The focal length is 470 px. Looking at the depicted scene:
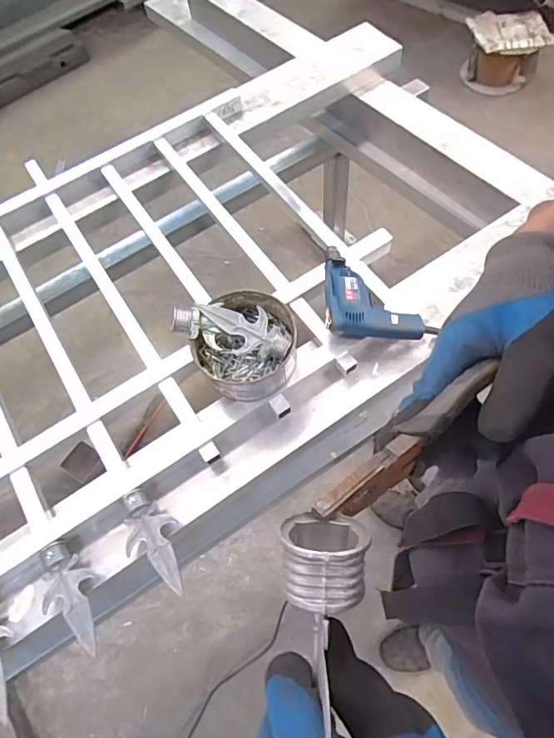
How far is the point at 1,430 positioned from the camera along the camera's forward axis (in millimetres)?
744

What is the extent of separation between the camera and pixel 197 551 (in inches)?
34.16

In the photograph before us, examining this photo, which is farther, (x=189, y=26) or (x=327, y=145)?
(x=189, y=26)

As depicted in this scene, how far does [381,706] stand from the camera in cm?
21.6

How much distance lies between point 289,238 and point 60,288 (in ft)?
2.740

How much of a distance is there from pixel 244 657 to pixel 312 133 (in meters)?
1.378

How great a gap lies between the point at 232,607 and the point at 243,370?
0.778 m

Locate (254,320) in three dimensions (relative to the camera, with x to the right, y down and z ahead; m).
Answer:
(-0.036, -0.080, 0.776)

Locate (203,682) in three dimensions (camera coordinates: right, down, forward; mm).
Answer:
(-179, 763, 1144)

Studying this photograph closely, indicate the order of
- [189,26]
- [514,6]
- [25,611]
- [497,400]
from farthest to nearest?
[514,6] > [189,26] > [25,611] > [497,400]

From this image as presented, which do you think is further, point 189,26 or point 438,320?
point 189,26

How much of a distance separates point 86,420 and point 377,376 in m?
0.480

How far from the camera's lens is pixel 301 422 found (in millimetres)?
768

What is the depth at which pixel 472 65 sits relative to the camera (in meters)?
2.062

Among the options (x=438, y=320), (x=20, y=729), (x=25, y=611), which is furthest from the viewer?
(x=20, y=729)

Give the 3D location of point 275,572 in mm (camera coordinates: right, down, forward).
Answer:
(-3, 533, 1235)

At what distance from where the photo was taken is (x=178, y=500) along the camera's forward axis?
2.347 feet

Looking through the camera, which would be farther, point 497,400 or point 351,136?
point 351,136

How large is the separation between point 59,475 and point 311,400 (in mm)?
964

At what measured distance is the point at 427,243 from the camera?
1742 millimetres

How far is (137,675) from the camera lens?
45.67 inches

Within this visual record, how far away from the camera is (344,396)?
784 mm

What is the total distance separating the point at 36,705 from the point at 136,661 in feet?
0.766
